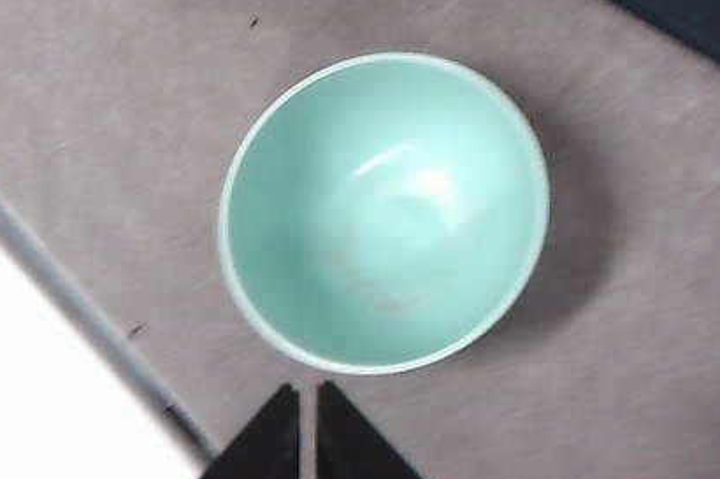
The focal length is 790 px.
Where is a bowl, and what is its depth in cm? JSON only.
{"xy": [383, 209], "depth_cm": 33.9}
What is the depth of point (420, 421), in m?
0.32
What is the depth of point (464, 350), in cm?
31.9
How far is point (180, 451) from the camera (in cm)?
34.1
